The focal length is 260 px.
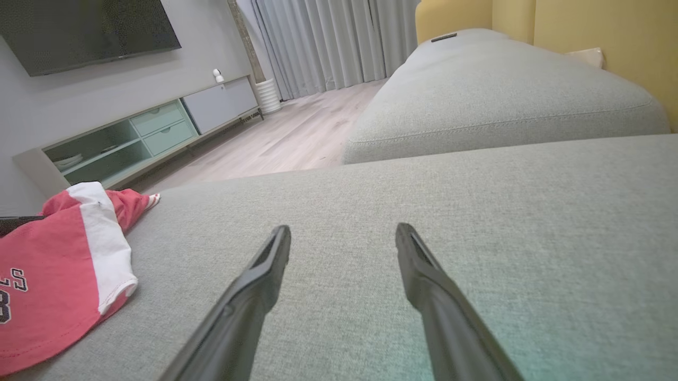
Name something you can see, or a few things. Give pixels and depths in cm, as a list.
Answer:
- TV console (132, 137): 182.2 cm
- garment (47, 274): 21.4 cm

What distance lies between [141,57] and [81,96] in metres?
0.643

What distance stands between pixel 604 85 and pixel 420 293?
23.36 inches

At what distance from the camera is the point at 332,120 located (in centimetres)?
217.7

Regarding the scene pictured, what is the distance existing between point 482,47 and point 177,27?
281.3 cm

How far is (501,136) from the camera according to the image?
1.424 feet

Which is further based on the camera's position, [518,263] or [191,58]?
[191,58]

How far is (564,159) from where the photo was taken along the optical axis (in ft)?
0.723

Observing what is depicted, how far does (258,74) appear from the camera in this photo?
323.8 centimetres

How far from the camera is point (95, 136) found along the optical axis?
1.682 metres

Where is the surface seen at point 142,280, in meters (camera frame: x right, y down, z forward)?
(-0.170, 0.059, 0.221)

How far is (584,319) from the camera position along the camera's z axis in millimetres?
106

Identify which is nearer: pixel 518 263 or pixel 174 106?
pixel 518 263

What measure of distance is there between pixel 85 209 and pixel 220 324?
0.329 metres

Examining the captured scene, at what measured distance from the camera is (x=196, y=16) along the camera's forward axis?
2.624 meters

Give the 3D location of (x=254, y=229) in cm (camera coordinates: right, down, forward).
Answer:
(-7.8, 1.7, 24.0)

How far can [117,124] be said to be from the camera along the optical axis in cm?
175.9

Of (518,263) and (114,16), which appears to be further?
(114,16)
